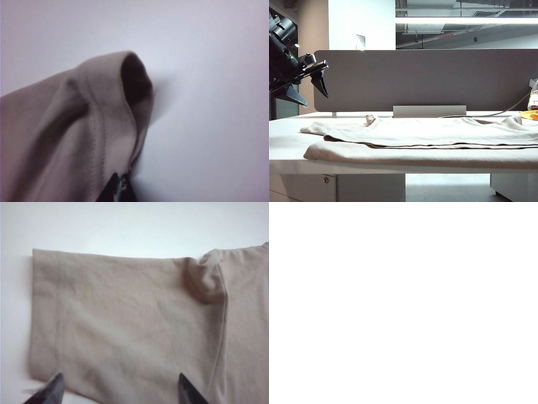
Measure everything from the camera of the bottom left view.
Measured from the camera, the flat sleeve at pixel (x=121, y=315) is 8.0 in away.
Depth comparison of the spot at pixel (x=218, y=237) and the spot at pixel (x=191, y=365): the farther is the spot at pixel (x=218, y=237).
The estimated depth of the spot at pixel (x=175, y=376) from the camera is 8.2 in.
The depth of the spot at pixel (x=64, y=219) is 8.1 in.
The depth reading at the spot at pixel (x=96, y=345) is 7.3 in.
